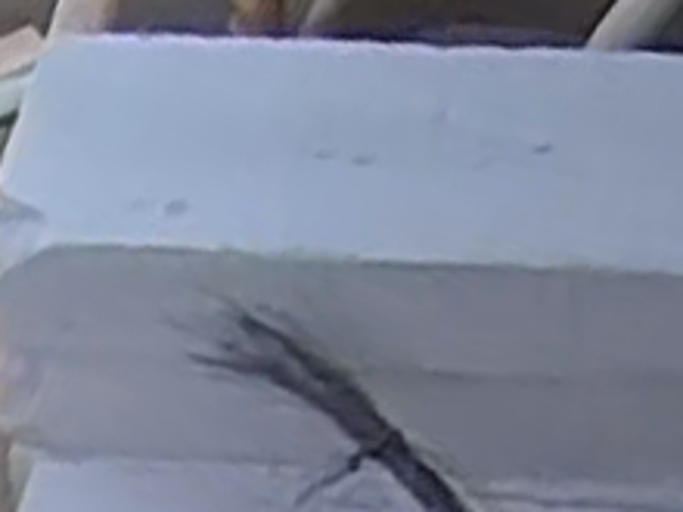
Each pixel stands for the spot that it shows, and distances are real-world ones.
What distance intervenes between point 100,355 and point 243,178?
0.119m

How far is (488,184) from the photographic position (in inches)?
46.19

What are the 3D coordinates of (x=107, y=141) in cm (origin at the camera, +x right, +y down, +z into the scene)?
(-12.5, -6.1, 116.1)

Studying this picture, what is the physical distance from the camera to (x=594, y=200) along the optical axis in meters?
1.133

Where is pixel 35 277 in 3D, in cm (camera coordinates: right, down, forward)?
(-15.6, 1.1, 111.0)

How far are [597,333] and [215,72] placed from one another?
10.40 inches

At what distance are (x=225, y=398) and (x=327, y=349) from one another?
6.3 centimetres

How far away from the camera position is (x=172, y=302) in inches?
43.29

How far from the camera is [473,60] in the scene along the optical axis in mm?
1246

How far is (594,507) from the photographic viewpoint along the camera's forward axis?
46.22 inches

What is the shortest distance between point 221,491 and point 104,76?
24.4 cm

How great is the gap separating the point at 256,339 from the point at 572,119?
223 millimetres

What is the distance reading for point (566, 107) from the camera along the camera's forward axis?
1.201 m

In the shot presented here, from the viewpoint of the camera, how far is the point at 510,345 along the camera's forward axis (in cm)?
113.3

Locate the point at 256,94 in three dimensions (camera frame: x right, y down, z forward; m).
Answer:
(-0.047, -0.089, 1.208)

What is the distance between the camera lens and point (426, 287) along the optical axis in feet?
3.648

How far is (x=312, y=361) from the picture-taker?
3.672ft

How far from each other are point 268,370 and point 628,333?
0.188m
